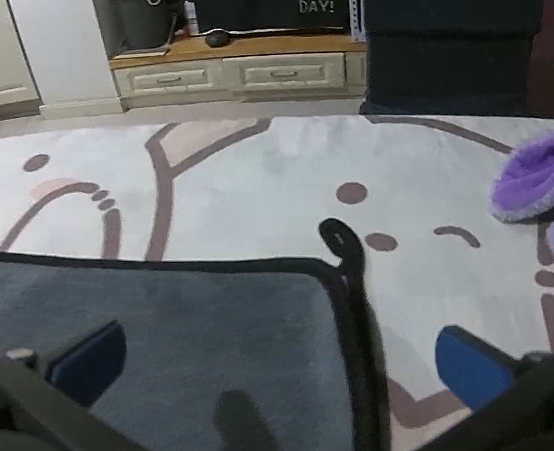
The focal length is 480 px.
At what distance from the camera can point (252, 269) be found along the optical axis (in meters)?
0.247

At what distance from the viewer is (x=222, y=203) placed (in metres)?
0.307

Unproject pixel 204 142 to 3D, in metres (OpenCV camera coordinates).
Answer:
(-0.055, -0.064, 0.363)

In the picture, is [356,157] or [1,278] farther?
[356,157]

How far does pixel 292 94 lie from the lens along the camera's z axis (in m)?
1.945

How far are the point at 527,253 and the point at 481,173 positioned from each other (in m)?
0.076

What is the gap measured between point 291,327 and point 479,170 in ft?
0.589

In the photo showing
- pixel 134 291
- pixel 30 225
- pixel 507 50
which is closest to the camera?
pixel 134 291

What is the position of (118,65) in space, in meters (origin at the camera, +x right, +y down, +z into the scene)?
(-0.692, -0.693, 1.943)

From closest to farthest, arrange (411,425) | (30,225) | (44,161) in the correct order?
(411,425) → (30,225) → (44,161)

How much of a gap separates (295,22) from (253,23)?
17.3 centimetres

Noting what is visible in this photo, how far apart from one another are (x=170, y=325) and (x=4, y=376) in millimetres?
149

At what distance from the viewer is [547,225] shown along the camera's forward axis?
0.850 ft

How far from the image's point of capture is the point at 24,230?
1.014 feet

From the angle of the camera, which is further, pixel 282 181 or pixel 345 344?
pixel 282 181

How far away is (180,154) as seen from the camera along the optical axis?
354 mm

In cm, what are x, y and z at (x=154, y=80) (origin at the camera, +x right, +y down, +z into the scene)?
(-53.4, -62.7, 198.3)

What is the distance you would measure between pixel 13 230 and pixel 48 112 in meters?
2.125

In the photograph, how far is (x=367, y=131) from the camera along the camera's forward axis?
1.153ft

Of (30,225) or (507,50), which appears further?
(507,50)

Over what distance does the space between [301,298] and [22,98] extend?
2392 millimetres

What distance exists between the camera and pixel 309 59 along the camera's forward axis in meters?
1.824

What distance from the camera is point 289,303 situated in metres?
0.226
